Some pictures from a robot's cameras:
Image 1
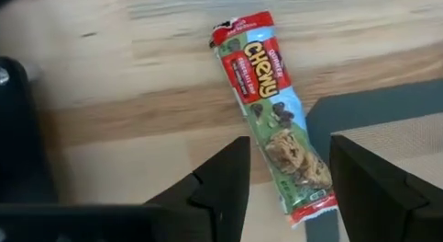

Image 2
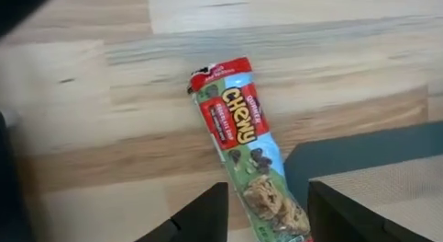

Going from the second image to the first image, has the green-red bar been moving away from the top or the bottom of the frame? The bottom
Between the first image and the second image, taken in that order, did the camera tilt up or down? Up
